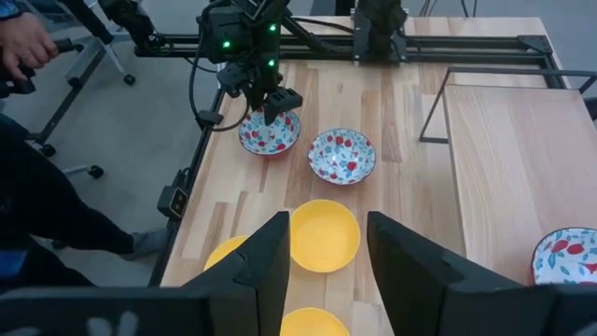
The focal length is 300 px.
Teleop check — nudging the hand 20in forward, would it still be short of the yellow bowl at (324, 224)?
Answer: No.
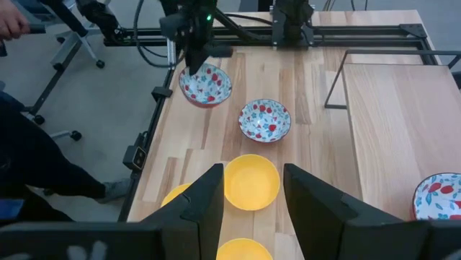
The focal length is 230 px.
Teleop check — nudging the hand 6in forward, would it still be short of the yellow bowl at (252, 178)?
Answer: Yes.
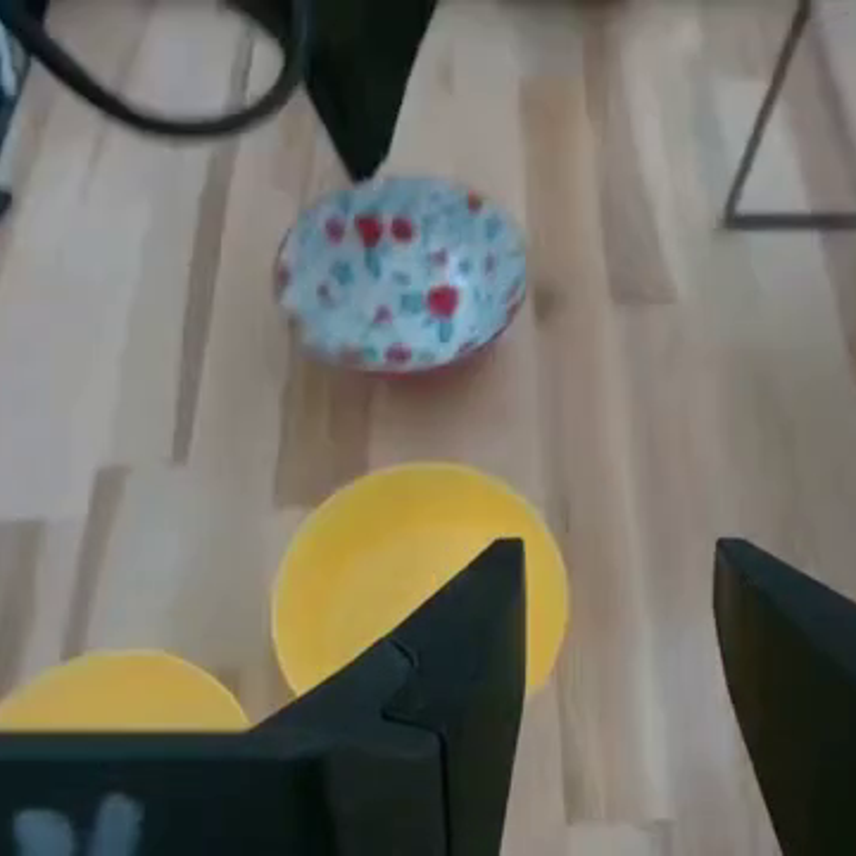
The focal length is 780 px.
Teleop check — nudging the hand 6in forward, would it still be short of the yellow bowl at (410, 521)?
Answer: Yes.
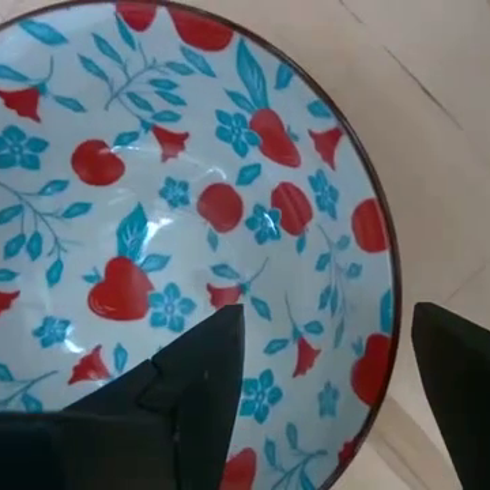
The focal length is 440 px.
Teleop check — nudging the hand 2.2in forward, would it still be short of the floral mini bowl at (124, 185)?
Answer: No.
